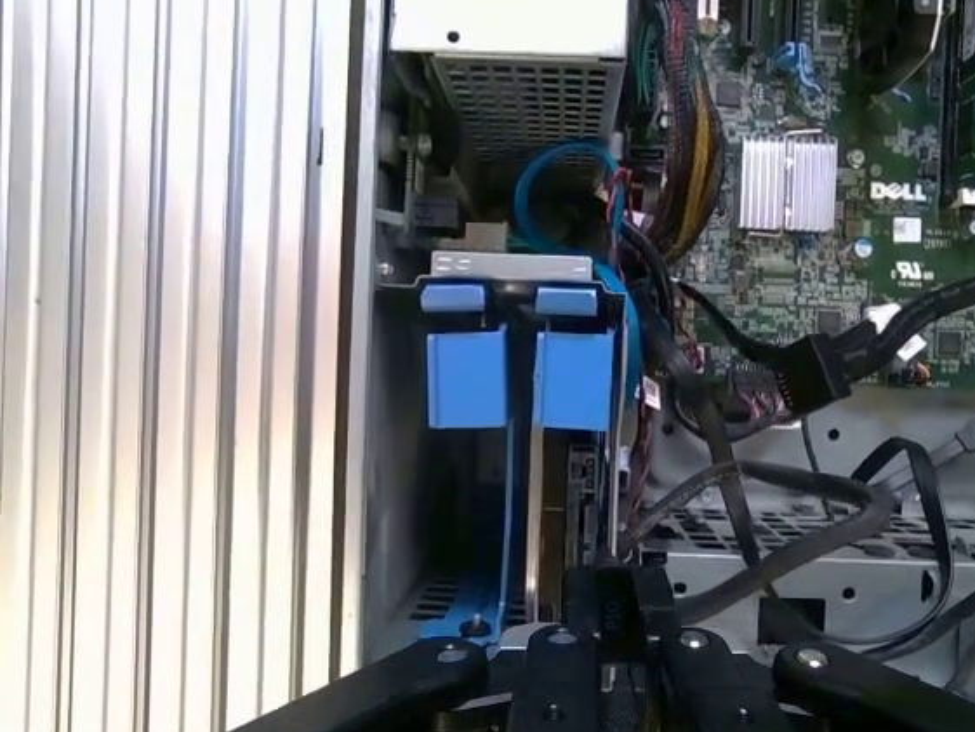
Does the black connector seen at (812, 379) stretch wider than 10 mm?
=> Yes.
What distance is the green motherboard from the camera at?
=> Roughly 321 mm.
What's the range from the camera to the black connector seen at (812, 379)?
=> Roughly 298 mm.
